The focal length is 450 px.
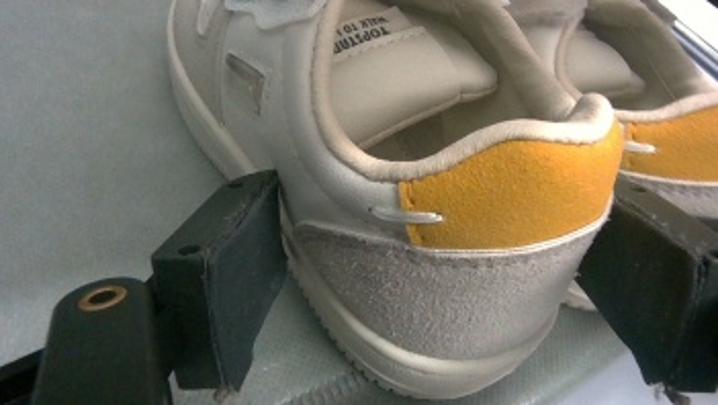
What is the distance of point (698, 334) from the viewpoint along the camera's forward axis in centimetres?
6.1

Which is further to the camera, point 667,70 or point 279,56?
point 667,70

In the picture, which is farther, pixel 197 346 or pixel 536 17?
pixel 536 17

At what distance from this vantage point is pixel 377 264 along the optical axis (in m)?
0.08

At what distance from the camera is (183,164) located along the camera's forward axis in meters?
0.13

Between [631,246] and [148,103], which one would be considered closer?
[631,246]

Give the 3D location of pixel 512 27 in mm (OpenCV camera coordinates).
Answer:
(32, -37, 90)

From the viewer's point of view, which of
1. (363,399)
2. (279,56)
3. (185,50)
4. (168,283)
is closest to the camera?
(168,283)

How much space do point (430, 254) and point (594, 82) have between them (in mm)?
77

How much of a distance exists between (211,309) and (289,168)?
33 millimetres

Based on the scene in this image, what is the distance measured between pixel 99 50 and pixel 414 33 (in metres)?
0.12

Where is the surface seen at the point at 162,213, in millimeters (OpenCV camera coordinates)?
(-53, 3, 123)

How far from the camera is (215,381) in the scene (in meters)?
0.07

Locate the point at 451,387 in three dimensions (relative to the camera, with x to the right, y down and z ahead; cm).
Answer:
(1.9, 3.8, 9.1)

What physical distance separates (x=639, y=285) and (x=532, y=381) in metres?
0.06

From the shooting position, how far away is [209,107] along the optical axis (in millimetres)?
115

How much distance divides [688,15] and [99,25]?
14.44 inches

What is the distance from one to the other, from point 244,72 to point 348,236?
43 millimetres

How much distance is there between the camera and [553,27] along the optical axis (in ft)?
0.33

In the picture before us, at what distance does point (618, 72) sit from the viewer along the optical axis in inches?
4.63

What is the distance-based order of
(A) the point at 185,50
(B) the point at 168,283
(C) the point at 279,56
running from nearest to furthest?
(B) the point at 168,283 < (C) the point at 279,56 < (A) the point at 185,50

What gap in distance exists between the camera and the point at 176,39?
13.1 centimetres

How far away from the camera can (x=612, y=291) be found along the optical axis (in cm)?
7.8
